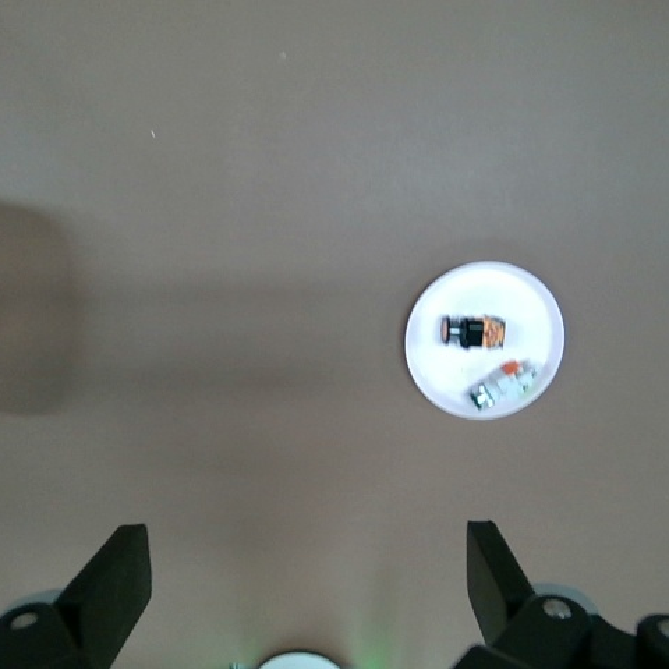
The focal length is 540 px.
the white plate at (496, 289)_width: 18.3 cm.
